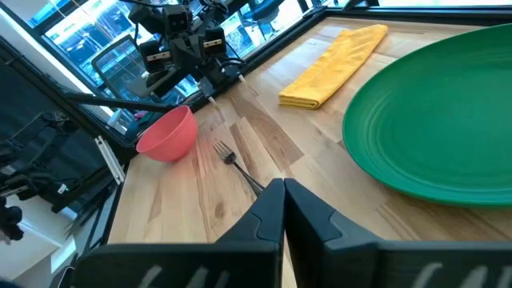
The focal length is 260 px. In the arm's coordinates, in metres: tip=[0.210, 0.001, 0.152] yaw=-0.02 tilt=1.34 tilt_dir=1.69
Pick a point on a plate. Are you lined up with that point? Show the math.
Plate: at (436, 129)
Going straight down, the gripper lands: below the picture
Offset right in the picture ≈ 0.124 m
Offset up in the picture ≈ 0.178 m
Picture right, in the arm's axes = (cos(yaw), sin(yaw)) = (cos(-0.02), sin(-0.02)) = (1.000, -0.020)
Picture up, in the arm's axes = (-sin(yaw), cos(yaw)) = (0.020, 1.000)
Move = offset right × picture right + offset up × picture up = 0.124 × (1.000, -0.020) + 0.178 × (0.020, 1.000) = (0.128, 0.176) m
Target = tip + move = (0.210, 0.001) + (0.128, 0.176) = (0.338, 0.177) m
Length of the move = √(0.128² + 0.176²) = 0.218 m
Lined up (within 0.02 m)? 0.218 ≥ 0.02, so no
